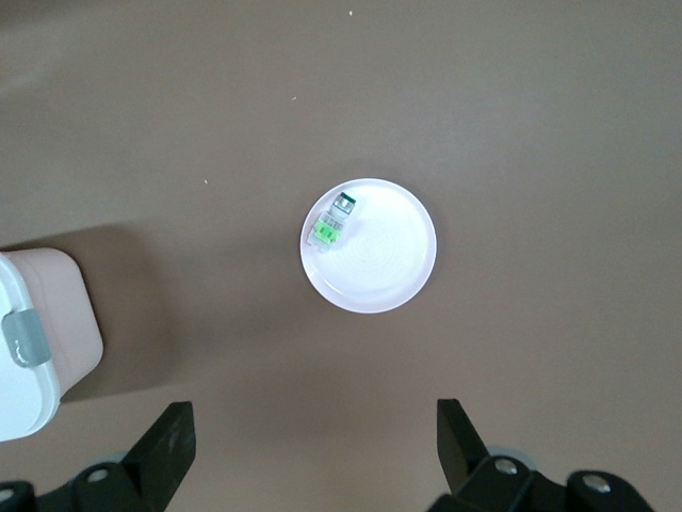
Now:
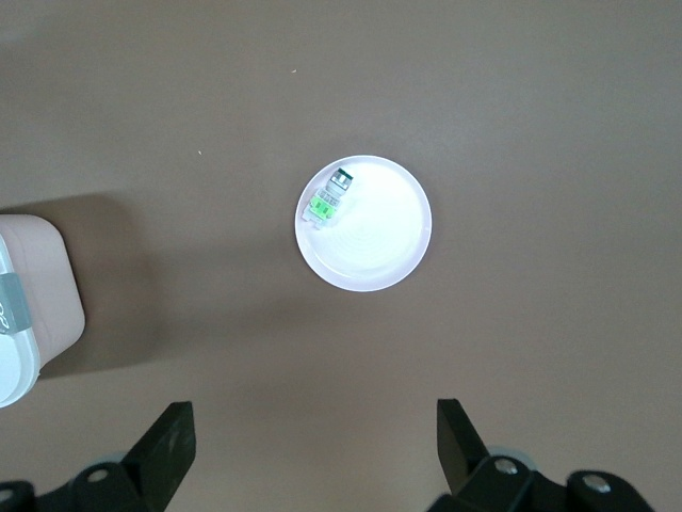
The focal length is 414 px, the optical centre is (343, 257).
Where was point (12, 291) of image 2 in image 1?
[31, 327]
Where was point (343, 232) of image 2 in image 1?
[349, 254]
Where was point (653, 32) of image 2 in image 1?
[659, 40]
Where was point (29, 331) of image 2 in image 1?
[48, 363]
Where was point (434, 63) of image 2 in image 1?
[433, 83]
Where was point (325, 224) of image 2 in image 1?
[330, 248]
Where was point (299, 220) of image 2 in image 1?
[305, 244]
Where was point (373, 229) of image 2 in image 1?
[378, 251]
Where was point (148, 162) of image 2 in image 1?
[157, 193]
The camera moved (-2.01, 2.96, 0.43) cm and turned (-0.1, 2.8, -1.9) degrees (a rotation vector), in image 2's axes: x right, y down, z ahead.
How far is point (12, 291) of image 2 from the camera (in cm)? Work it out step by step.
In image 1: (31, 327)
Lens distortion: small
With the camera's turn undone = (31, 327) rotated by (0.1, -2.8, 1.9) degrees = (-4, 318)
Parallax in y = 318 − 291 = 27 px
Pixels from centre = 318 − 257 = 61 px
Depth = (focal length × move down − pixels from centre × move ahead) ÷ parallax = (414 × 2.96 − 61 × 0.43) ÷ 27 = (1225.44 − 26.23) ÷ 27 = 1199.21 ÷ 27 = 44.4 cm
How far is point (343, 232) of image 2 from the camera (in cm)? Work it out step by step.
In image 1: (349, 254)
Lens distortion: small
With the camera's turn undone = (349, 254) rotated by (0.1, -2.8, 1.9) degrees = (329, 253)
Parallax in y = 253 − 232 = 21 px
Pixels from centre = 253 − 257 = -4 px
Depth = (focal length × move down − pixels from centre × move ahead) ÷ parallax = (414 × 2.96 − (-4) × 0.43) ÷ 21 = (1225.44 − (-1.72)) ÷ 21 = 1227.16 ÷ 21 = 58.4 cm
